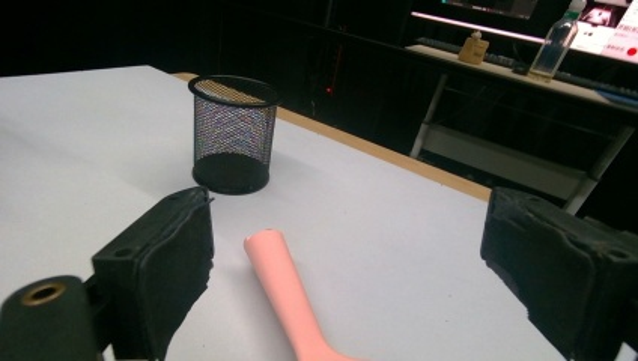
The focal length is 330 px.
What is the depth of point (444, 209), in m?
0.392
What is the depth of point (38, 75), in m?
0.490
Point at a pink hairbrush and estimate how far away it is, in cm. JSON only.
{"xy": [264, 244], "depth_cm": 22.6}
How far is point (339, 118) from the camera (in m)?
1.976
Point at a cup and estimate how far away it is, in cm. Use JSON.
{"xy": [238, 154], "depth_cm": 31.5}
